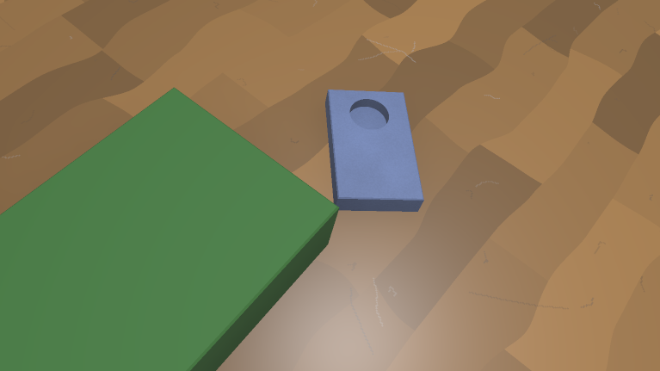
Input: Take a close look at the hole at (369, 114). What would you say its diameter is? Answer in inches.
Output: 0.8
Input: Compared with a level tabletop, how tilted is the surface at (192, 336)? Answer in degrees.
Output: 0
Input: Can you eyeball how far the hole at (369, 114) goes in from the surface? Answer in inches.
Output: 0.2
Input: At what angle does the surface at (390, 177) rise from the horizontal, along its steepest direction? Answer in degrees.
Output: 0
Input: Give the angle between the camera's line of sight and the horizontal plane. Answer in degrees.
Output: 56
